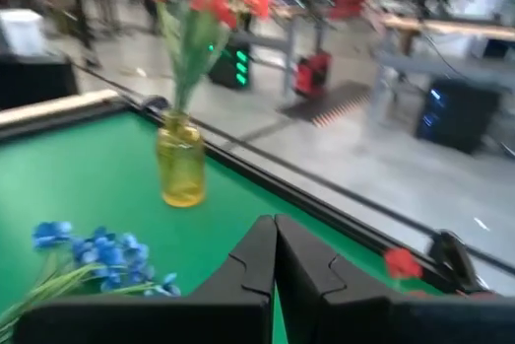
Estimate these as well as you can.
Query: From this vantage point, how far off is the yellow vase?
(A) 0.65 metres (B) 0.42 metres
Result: B
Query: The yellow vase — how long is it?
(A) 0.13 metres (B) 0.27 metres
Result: A
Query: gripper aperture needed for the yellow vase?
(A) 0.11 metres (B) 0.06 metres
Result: B
